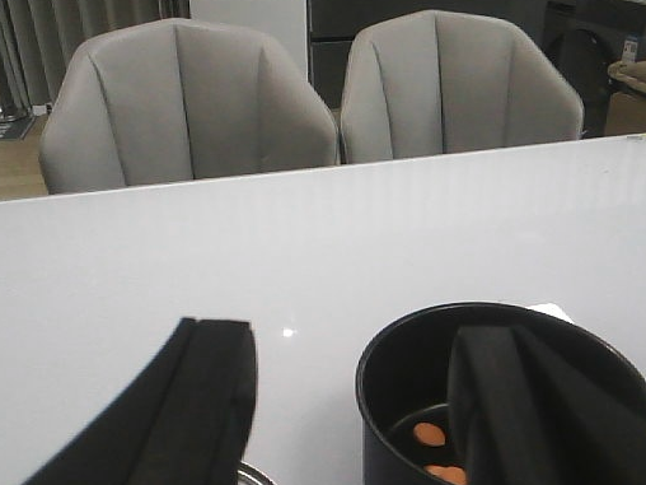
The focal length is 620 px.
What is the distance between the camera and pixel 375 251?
69.2 centimetres

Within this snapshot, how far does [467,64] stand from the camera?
1216 millimetres

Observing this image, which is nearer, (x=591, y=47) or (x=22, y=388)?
(x=22, y=388)

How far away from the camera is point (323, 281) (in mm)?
639

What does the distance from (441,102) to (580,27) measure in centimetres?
119.3

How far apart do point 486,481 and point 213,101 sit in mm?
1097

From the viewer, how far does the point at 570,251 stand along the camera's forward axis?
26.77 inches

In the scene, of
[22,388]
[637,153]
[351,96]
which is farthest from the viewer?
[351,96]

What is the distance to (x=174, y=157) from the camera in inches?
44.71

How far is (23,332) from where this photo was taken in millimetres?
577

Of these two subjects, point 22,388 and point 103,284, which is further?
point 103,284

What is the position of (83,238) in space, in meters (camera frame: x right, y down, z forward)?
(-0.274, -0.005, 0.733)

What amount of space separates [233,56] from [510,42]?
542 mm

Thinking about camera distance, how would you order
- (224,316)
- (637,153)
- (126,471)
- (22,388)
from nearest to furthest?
1. (126,471)
2. (22,388)
3. (224,316)
4. (637,153)

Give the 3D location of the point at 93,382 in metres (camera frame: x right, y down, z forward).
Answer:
(-0.182, 0.111, 0.515)

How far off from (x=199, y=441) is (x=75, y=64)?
109.1 centimetres

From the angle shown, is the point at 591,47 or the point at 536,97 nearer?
the point at 536,97

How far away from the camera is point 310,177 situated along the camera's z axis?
88.1 centimetres

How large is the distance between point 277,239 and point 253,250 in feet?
0.112

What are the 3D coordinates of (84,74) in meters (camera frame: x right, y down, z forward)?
(-0.388, -0.275, 1.035)

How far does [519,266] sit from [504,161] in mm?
317

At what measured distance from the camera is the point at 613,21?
1.970m

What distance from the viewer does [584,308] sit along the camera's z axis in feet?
1.917
